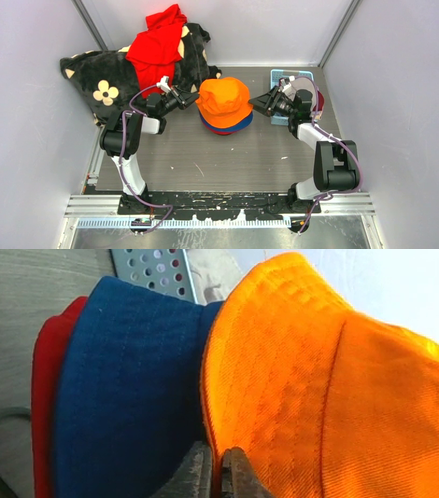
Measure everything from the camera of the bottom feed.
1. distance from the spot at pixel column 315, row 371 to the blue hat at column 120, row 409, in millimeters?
Roughly 72 millimeters.
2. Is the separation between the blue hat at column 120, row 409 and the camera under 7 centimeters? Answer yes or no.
No.
